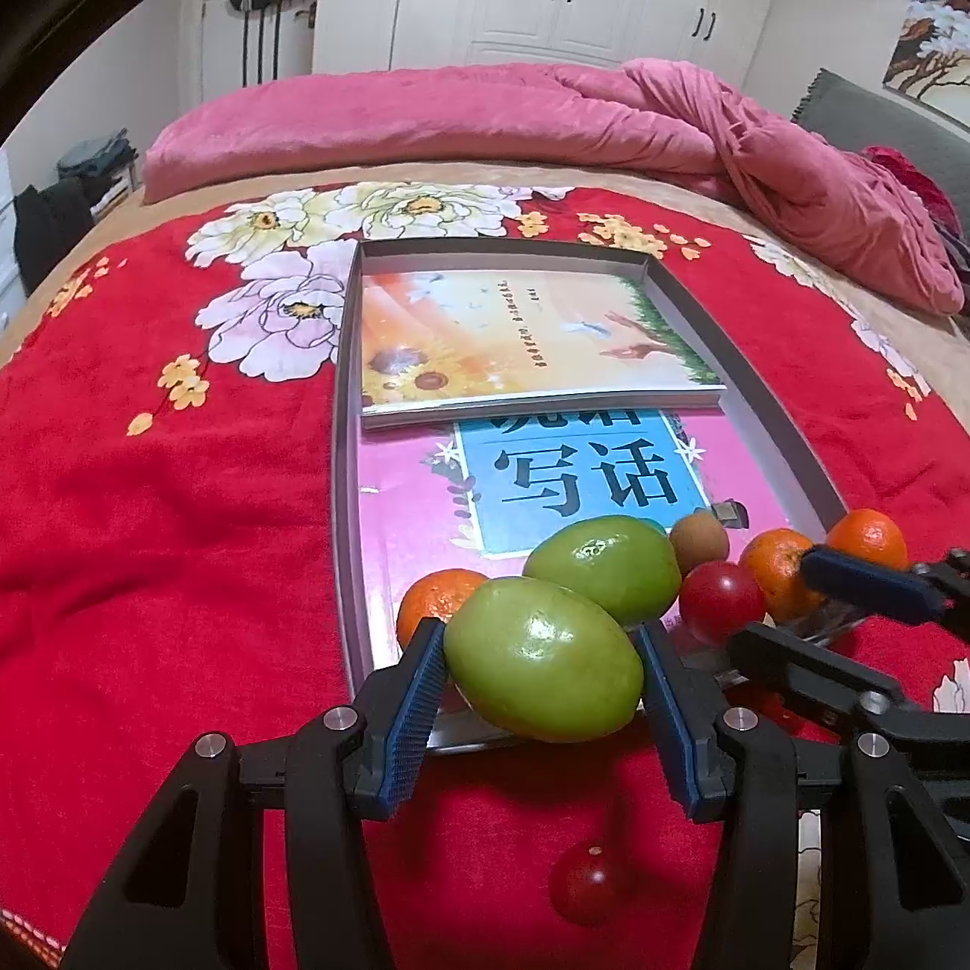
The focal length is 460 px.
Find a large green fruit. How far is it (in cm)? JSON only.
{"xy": [540, 661], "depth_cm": 9.7}
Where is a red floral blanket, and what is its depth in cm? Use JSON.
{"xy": [175, 351], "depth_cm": 19.7}
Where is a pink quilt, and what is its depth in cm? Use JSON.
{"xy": [602, 122], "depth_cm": 50.9}
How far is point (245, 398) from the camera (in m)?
0.192
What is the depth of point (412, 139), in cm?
44.5
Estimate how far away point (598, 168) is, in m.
0.569
